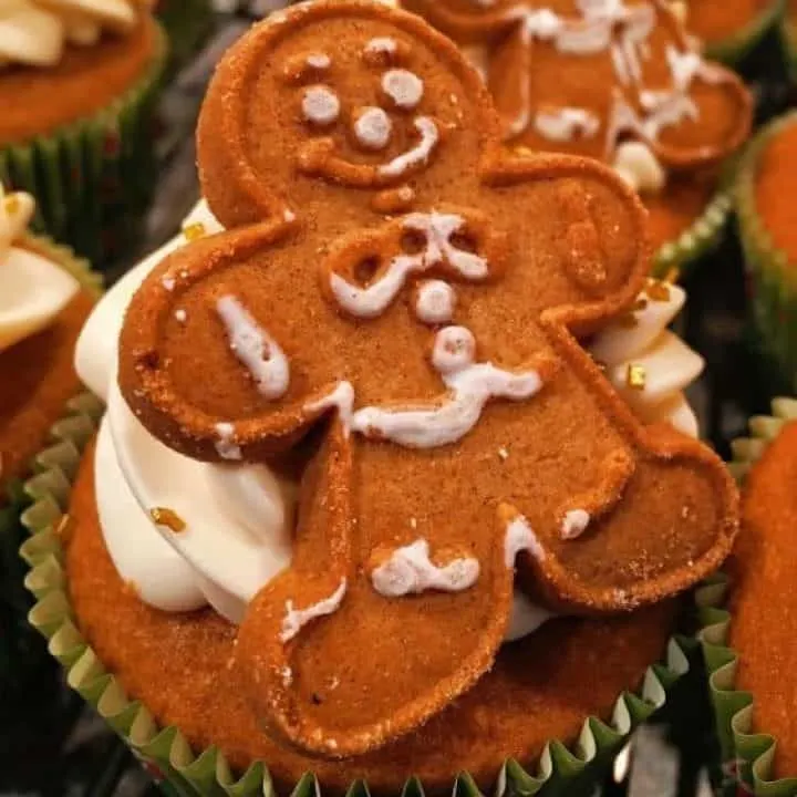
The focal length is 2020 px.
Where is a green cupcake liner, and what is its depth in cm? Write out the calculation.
Location: (258, 777)
Endpoints: (26, 583), (601, 772)
Span in pixels = √((601 - 26)² + (772 - 583)²) = 605 px
Actual span ≈ 6.1 cm
Distance = focal length · actual span / span in pixels = 2020 · 6.1 / 605 = 20.4 cm
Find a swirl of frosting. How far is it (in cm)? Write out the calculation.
Location: (227, 498)
Endpoints: (99, 494), (687, 410)
Span in pixels = √((687 - 99)² + (494 - 410)²) = 594 px
Actual span ≈ 5.9 cm
Distance = focal length · actual span / span in pixels = 2020 · 5.9 / 594 = 20.1 cm
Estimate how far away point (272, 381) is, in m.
0.18
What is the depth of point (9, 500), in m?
0.22
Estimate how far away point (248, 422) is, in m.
0.18
